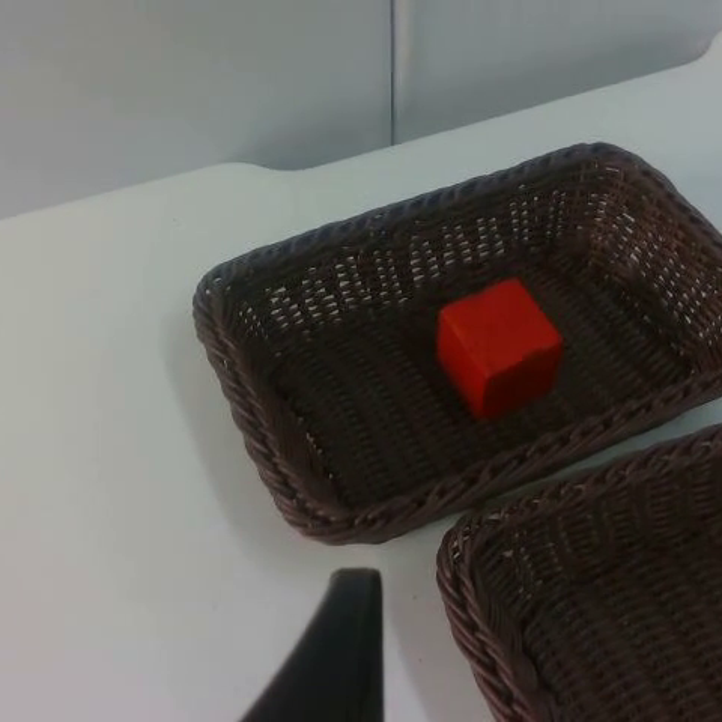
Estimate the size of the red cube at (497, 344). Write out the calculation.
True span ≈ 6.7 cm
Endpoints: (473, 295), (526, 401)
Apparent span = √((526 − 473)² + (401 − 295)²) = 119 px
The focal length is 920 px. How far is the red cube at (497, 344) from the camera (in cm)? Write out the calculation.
Distance = focal length × true span / apparent span = 920 × 6.7 / 119 = 51.8 cm
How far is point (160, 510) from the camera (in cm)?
50.6
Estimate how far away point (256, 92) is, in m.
0.64
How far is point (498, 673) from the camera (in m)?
0.39
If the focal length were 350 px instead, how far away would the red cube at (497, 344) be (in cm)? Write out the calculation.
Distance = focal length × true span / apparent span = 350 × 6.7 / 119 = 19.7 cm
